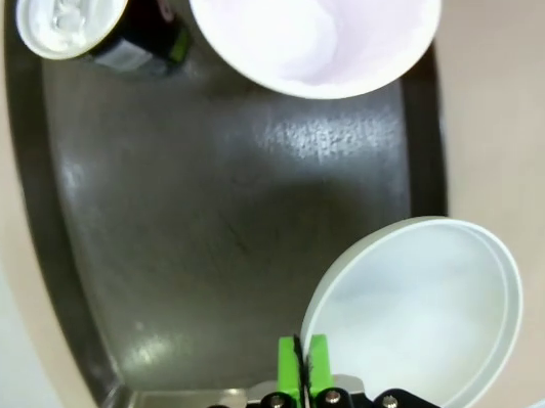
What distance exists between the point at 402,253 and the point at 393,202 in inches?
4.75

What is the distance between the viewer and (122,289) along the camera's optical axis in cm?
25.2

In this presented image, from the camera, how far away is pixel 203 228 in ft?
0.82

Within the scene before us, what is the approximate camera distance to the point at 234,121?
0.770ft

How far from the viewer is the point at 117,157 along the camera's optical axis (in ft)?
0.76

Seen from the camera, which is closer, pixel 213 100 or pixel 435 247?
pixel 435 247

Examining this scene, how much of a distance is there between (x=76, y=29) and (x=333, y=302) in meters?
0.15

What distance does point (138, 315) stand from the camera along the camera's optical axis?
25.7 cm

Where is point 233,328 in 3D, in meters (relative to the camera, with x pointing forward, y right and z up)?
(0.269, -0.030, -0.094)

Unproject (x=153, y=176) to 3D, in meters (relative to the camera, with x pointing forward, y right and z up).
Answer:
(0.237, -0.079, 0.019)

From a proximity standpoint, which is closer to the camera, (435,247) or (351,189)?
(435,247)

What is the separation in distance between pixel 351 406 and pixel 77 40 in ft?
0.48

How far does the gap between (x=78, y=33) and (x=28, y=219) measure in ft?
0.55

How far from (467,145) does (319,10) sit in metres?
0.15

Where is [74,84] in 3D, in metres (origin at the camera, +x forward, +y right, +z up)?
(0.216, -0.133, 0.081)

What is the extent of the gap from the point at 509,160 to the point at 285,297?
0.731ft

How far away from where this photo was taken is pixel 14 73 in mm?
204

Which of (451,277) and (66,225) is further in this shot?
(66,225)

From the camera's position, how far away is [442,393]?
15.8 cm

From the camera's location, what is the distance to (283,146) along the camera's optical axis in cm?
24.3

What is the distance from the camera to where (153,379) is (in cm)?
27.3
